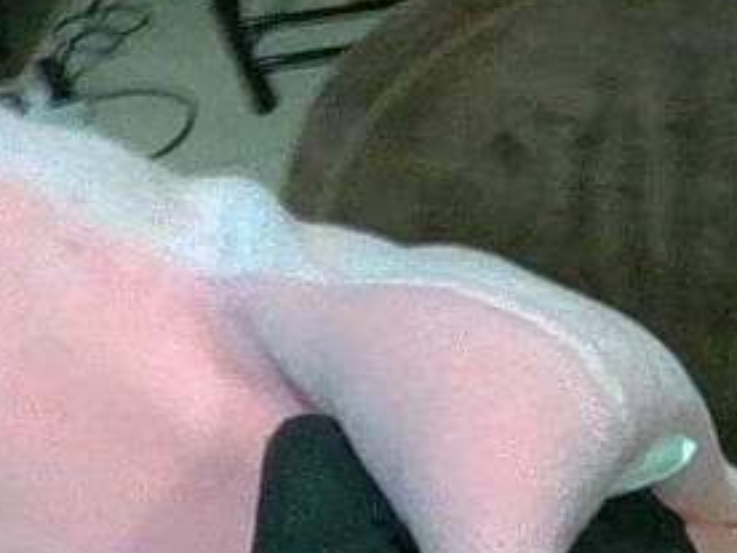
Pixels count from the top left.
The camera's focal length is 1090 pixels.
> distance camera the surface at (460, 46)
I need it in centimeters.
It's about 61.0 cm away.
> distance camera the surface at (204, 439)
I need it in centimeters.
It's about 11.3 cm away.
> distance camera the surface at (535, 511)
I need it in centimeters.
It's about 6.5 cm away.
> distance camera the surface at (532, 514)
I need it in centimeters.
It's about 6.5 cm away.
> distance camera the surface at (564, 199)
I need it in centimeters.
It's about 60.3 cm away.
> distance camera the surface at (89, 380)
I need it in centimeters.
It's about 12.3 cm away.
